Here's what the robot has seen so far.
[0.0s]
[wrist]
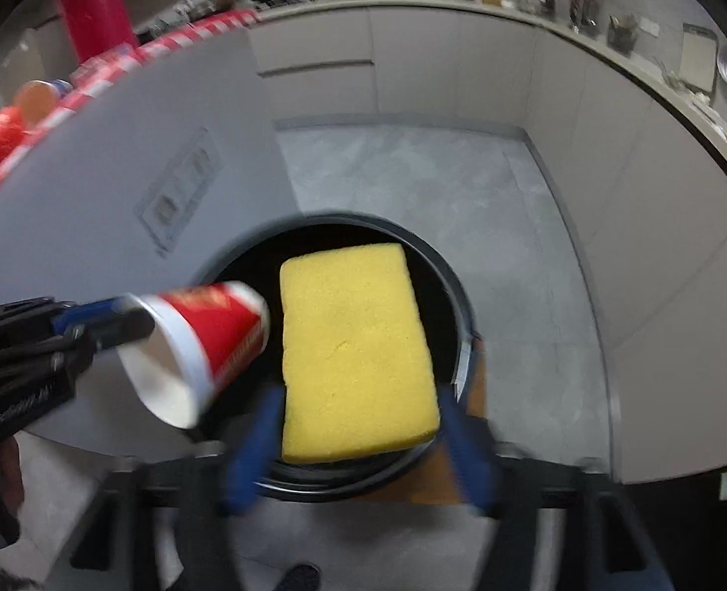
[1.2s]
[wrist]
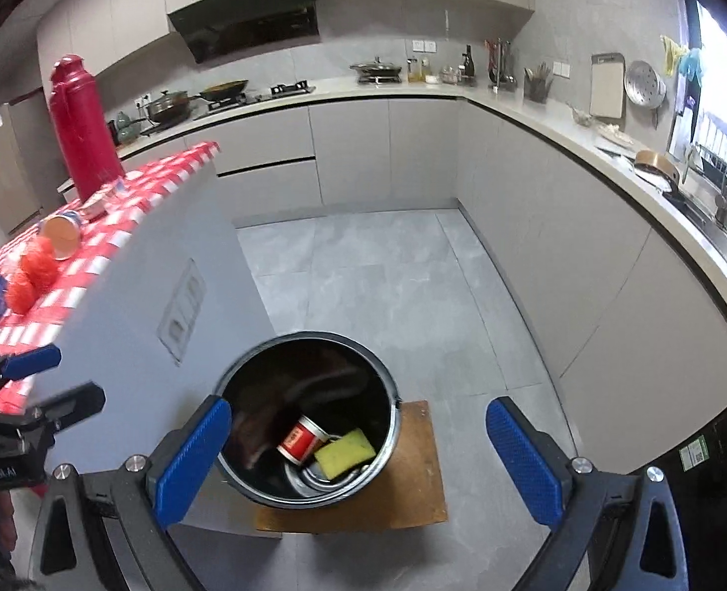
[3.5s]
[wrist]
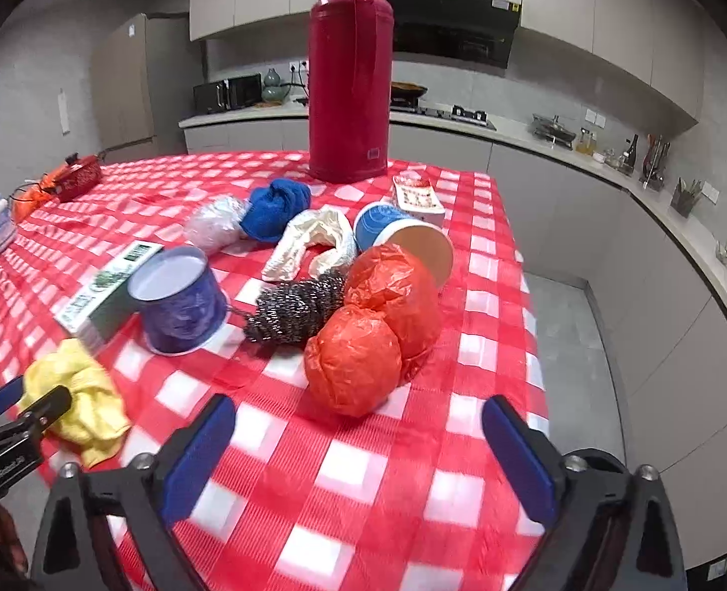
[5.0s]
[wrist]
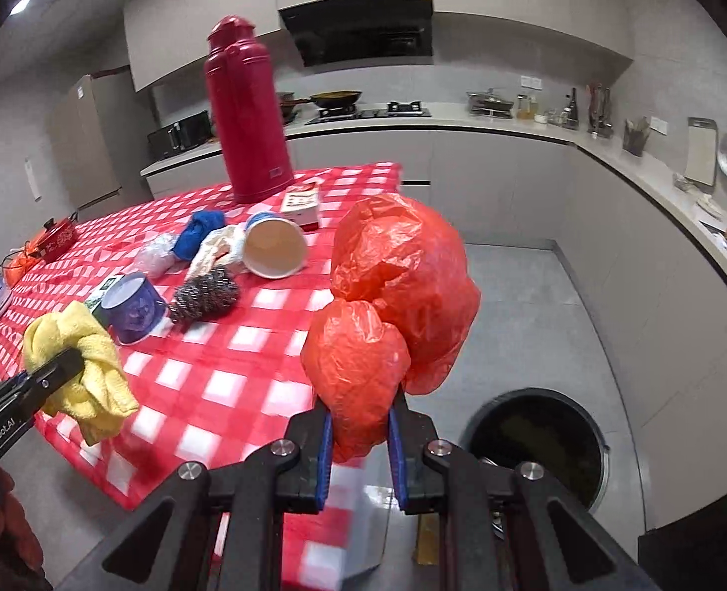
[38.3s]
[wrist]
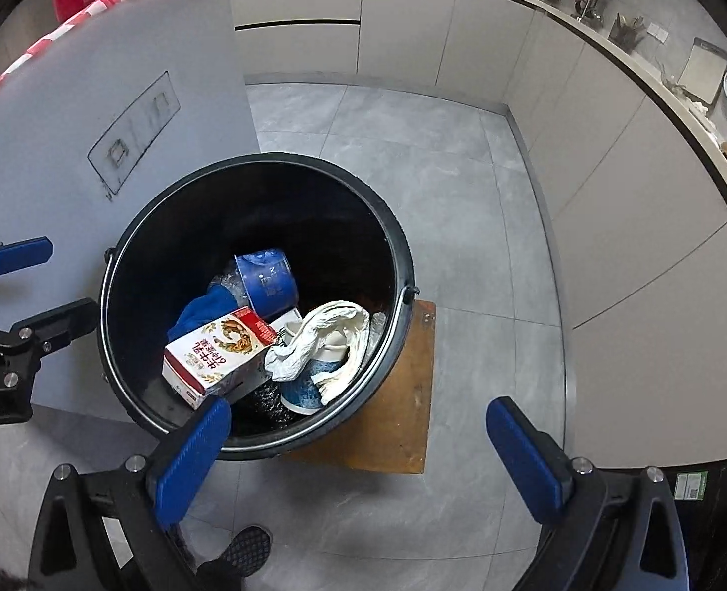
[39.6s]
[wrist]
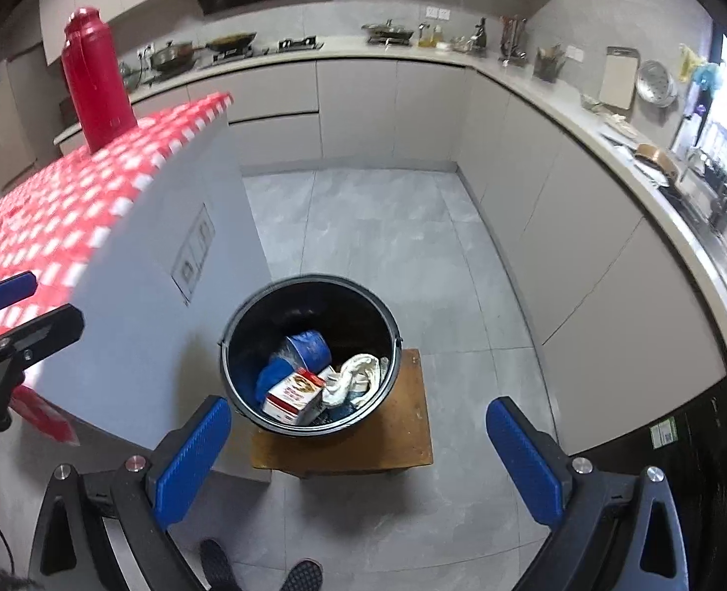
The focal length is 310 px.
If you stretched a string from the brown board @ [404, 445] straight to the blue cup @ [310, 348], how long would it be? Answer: 10.3 inches
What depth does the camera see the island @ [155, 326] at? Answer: 14.4 inches
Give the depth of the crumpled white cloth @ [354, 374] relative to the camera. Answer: 17.7 inches
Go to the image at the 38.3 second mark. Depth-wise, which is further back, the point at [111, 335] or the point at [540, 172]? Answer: The point at [540, 172]
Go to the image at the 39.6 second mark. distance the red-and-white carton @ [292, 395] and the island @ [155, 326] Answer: 8.9 inches
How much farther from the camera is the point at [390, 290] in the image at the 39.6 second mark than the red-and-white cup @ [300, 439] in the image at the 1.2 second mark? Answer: 31.8 inches
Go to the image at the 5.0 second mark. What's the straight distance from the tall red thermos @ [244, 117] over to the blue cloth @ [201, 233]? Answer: 8.6 inches
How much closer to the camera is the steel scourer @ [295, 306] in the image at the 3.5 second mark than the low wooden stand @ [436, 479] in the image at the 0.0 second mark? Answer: 6.1 inches
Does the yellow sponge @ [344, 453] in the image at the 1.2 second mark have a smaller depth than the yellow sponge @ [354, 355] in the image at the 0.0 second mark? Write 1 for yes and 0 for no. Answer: 0
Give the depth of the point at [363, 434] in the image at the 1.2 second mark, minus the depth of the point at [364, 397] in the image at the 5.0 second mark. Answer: 16.6 inches
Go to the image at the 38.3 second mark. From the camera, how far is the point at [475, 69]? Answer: 48.4 inches
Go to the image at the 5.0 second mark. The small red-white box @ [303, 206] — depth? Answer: 15.8 inches
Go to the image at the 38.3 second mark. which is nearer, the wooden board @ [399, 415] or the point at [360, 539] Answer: The wooden board @ [399, 415]
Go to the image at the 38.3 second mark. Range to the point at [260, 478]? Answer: 27.1 inches
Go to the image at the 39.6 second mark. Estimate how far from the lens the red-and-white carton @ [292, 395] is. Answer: 15.5 inches
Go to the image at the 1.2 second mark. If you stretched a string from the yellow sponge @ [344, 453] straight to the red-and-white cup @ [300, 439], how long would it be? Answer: 3.4 inches
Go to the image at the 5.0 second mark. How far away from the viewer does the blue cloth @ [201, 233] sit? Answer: 15.2 inches
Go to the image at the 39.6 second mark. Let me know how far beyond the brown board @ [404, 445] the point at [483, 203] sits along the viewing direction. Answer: 38.7 inches
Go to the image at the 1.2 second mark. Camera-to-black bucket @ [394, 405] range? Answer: 13.1 inches
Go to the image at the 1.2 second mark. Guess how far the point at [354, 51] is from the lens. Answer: 62.4 inches
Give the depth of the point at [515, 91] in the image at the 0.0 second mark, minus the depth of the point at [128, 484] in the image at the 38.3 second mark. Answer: 46.7 inches
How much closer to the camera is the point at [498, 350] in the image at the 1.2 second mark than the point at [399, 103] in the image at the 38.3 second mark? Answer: 9.4 inches
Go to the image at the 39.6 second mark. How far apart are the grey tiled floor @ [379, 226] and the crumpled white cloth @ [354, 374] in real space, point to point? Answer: 46.6 inches
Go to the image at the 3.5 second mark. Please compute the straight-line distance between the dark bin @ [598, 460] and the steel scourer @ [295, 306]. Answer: 19.1 inches
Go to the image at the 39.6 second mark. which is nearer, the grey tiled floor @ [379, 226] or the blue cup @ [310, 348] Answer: The blue cup
